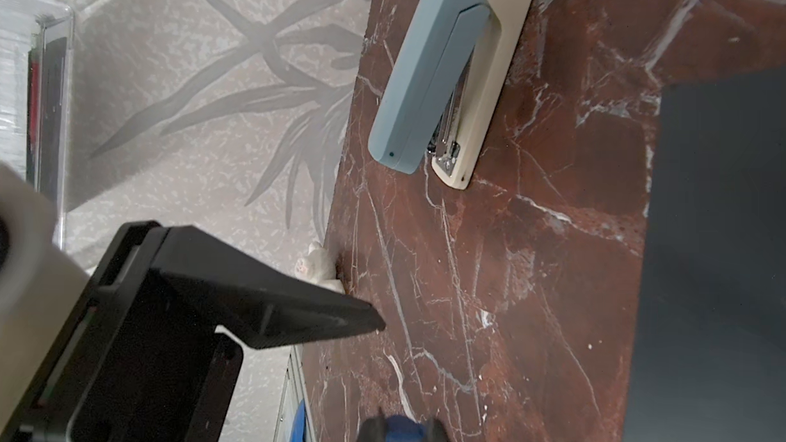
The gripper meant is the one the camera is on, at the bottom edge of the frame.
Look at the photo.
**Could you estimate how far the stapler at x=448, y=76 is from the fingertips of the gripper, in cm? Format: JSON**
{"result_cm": 20.0}

